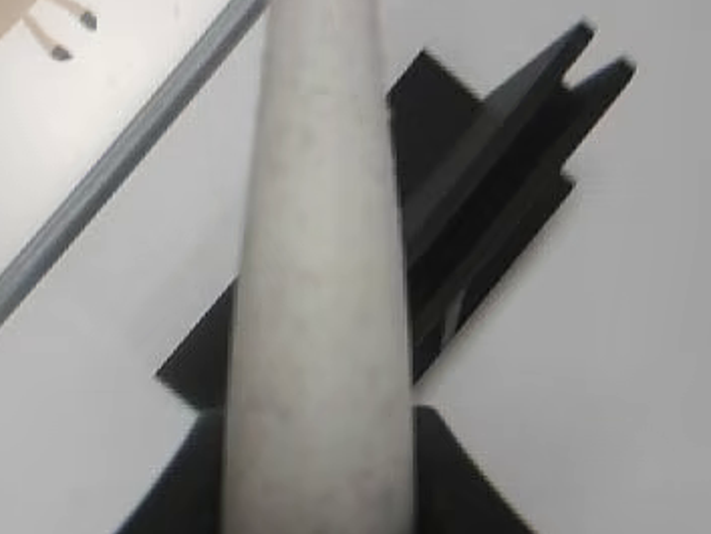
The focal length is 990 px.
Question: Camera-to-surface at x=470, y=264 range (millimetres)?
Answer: The surface at x=470, y=264 sits about 258 millimetres away.

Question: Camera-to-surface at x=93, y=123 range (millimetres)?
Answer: The surface at x=93, y=123 sits about 361 millimetres away.

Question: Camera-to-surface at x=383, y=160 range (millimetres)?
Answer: The surface at x=383, y=160 sits about 111 millimetres away.

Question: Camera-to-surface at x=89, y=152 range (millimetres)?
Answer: The surface at x=89, y=152 sits about 360 millimetres away.

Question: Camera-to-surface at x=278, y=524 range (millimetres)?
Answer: The surface at x=278, y=524 sits about 88 millimetres away.

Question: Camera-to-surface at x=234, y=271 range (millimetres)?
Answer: The surface at x=234, y=271 sits about 372 millimetres away.

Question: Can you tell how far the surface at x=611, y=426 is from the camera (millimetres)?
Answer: I'd estimate 387 millimetres.

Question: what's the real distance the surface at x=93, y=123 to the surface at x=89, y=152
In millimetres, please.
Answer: They're about 10 millimetres apart.

